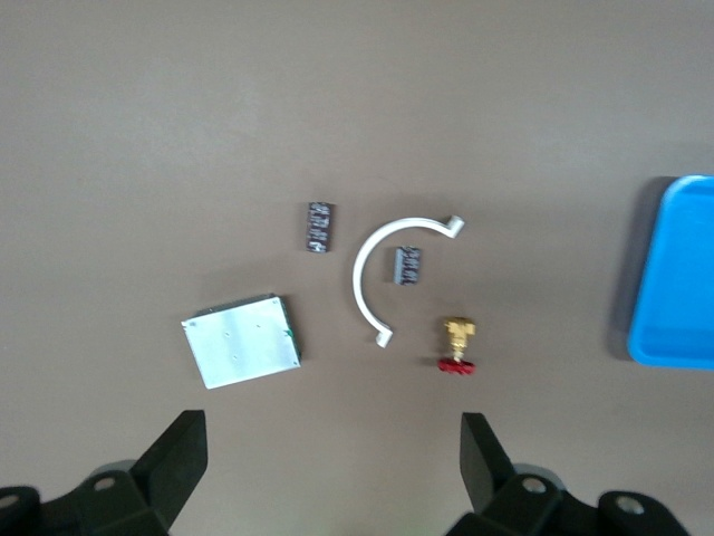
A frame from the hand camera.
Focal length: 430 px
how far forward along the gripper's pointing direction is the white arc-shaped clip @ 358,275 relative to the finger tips About 407 mm.
